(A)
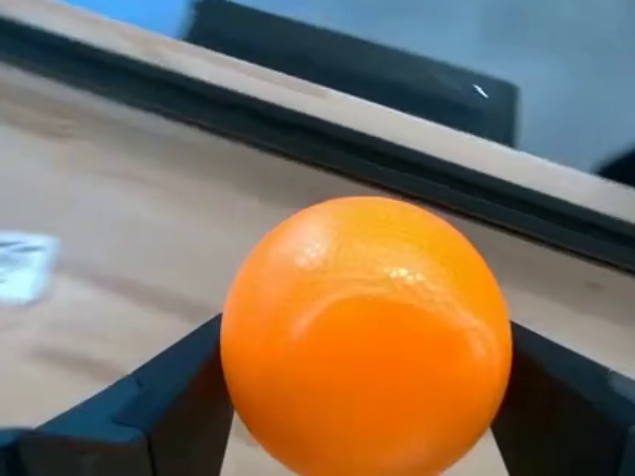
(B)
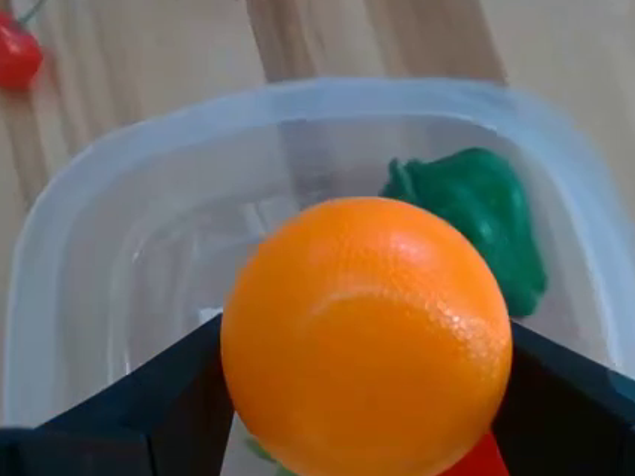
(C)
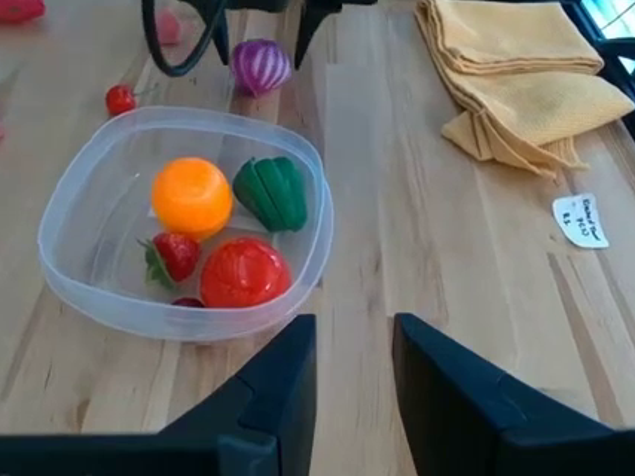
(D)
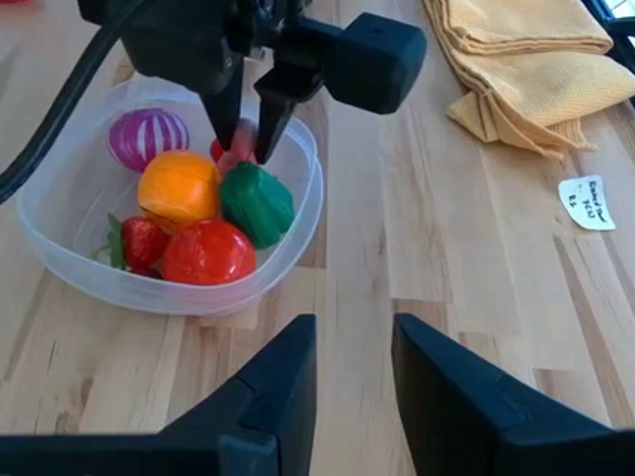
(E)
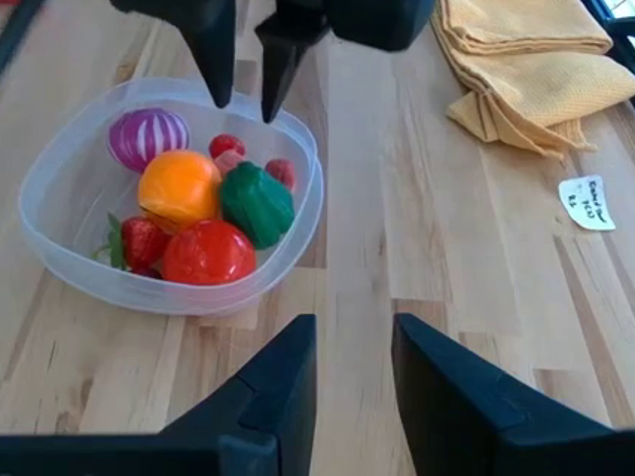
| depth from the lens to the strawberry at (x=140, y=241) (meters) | 0.294 |
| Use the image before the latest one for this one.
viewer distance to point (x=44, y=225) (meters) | 0.321 |
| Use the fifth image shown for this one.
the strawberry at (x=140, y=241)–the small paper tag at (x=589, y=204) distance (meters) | 0.354 |
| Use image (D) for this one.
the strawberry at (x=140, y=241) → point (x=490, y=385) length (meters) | 0.261 |
